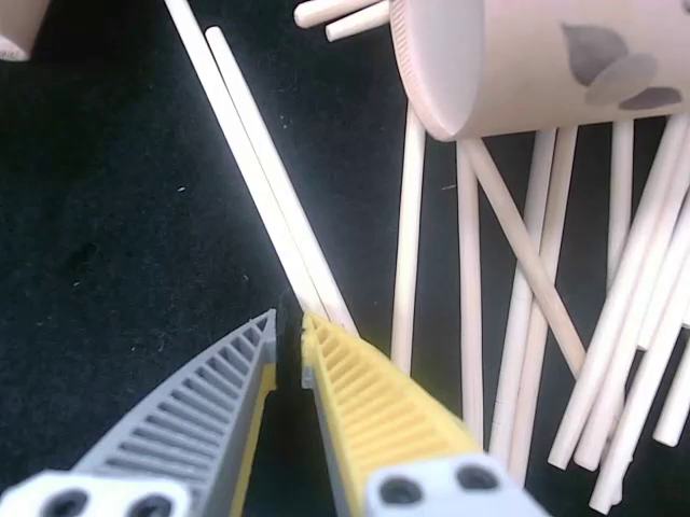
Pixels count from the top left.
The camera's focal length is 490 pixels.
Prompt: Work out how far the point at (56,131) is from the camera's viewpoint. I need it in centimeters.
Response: About 14.0 cm.

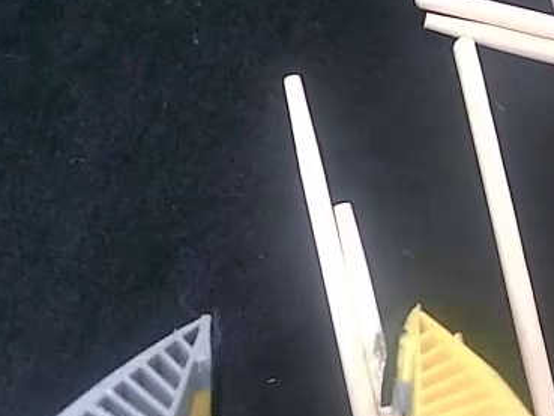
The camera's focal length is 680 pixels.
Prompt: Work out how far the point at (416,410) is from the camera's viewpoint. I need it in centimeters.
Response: About 10.7 cm.

